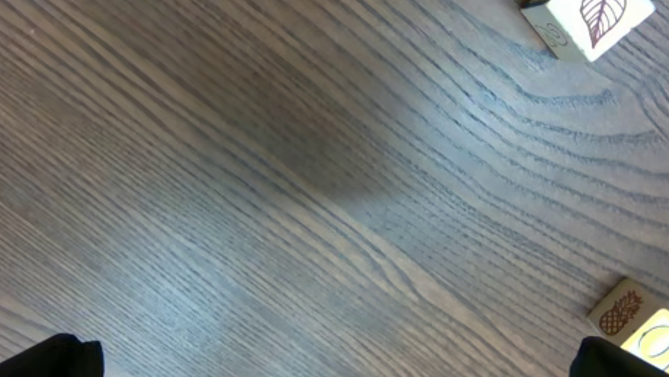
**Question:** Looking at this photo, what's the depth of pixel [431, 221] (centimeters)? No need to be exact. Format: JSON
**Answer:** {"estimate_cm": 24}

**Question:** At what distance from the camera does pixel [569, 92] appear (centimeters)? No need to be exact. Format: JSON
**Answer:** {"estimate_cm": 22}

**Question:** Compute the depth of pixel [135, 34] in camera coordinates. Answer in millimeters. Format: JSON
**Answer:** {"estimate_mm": 219}

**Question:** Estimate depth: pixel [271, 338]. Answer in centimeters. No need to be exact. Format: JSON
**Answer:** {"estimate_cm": 26}

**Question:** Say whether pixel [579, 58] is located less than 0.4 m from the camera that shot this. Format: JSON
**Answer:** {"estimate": true}

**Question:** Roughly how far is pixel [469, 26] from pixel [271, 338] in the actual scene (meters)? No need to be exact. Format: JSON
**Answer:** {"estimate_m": 0.19}

